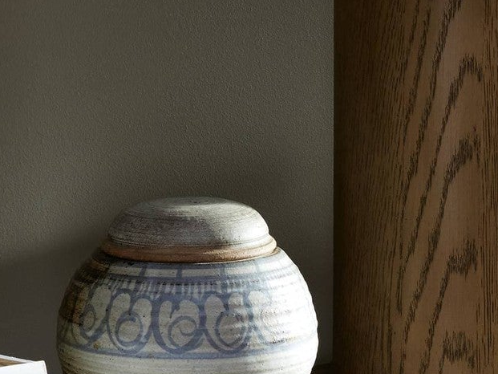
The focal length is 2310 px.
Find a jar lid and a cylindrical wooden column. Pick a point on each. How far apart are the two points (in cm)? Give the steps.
Jar lid: pixel (189, 231), depth ~ 155.9 cm
Cylindrical wooden column: pixel (454, 130), depth ~ 162.2 cm
Offset in the image plane ~ 19.5 cm
Depth offset = 162.2 - 155.9 = 6.3 cm
Distance = sqrt(offset in the image plane**2 + depth offset**2) = sqrt(19.5**2 + 6.3**2) = 20.5 cm
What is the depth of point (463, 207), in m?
1.632
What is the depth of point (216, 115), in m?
1.823
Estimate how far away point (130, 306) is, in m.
1.548
